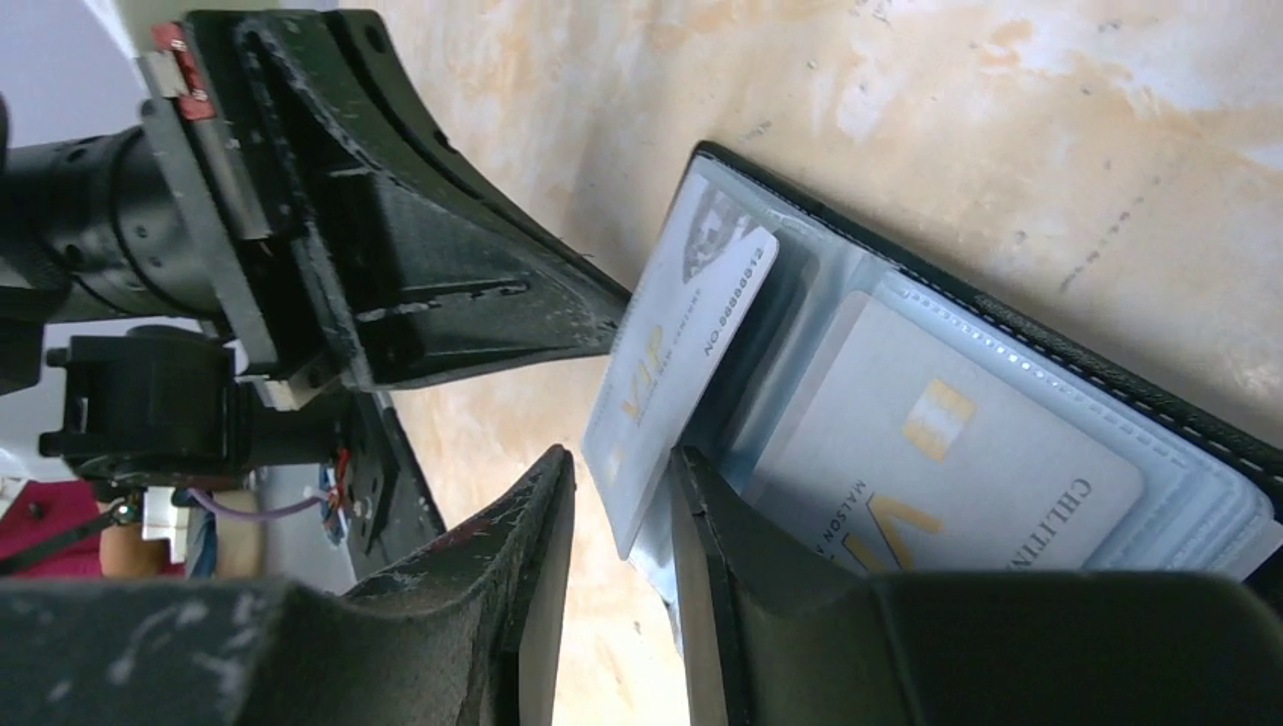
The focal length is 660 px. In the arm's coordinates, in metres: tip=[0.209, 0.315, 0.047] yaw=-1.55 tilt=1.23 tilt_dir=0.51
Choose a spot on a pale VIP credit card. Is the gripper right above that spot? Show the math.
Pale VIP credit card: pixel (923, 472)
Spot straight below the gripper: (649, 457)
Gap right in the picture ≈ 0.066 m
Gap up in the picture ≈ -0.001 m
Picture right, in the arm's axes = (cos(yaw), sin(yaw)) = (cos(-1.55), sin(-1.55)) = (0.021, -1.000)
Picture up, in the arm's axes = (-sin(yaw), cos(yaw)) = (1.000, 0.021)
Move = gap right · picture right + gap up · picture up = 0.066 · (0.021, -1.000) + (-0.001) · (1.000, 0.021) = (0.000, -0.066) m
New position = tip + move = (0.209, 0.315) + (0.000, -0.066) = (0.209, 0.249) m
Length of the move = √(0.000² + (-0.066)²) = 0.066 m
Lined up (within 0.02 m)? 0.066 ≥ 0.02, so no
